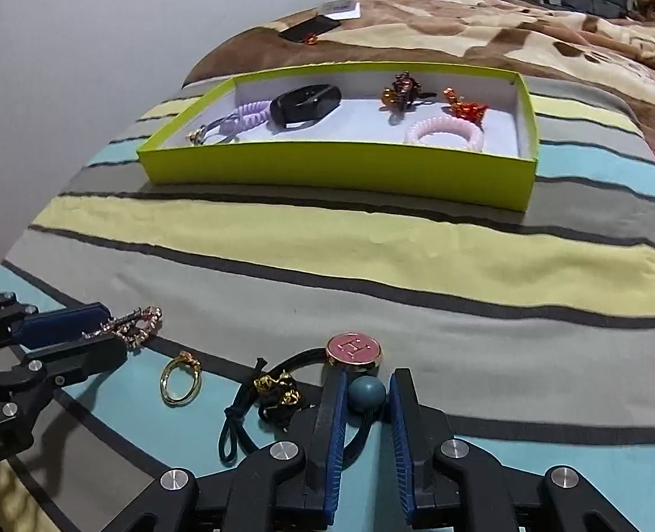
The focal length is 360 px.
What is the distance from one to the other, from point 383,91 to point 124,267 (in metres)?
0.233

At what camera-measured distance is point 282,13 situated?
4.885ft

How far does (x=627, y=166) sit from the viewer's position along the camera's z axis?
177 millimetres

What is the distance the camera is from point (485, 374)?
11.7 centimetres

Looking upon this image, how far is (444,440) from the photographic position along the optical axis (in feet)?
0.252

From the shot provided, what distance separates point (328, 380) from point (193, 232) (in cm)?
13.9

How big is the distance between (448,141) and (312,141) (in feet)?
0.317

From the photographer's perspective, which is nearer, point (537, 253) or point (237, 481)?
point (237, 481)

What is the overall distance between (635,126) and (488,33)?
0.581 m

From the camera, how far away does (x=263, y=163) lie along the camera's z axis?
0.691ft

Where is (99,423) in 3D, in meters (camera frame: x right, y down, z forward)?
(-0.109, 0.070, 0.132)

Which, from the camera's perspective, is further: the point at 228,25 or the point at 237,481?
the point at 228,25

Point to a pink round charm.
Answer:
[354,350]

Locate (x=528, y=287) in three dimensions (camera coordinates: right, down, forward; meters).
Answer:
(0.086, 0.008, 0.136)

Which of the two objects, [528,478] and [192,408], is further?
[192,408]

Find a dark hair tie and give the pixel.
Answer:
(250,419)

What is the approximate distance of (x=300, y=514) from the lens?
0.062 metres

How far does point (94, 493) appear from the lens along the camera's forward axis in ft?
0.350

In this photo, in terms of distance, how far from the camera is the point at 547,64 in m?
0.507
